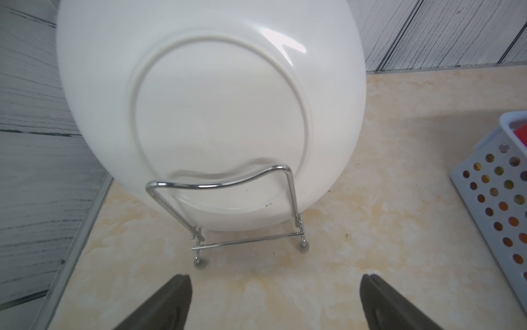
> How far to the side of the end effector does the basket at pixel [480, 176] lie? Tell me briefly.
0.229 m right, approximately.
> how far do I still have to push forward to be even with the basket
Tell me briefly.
The basket: 0.115 m.
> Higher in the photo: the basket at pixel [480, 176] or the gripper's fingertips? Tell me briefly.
The basket at pixel [480, 176] is higher in the photo.
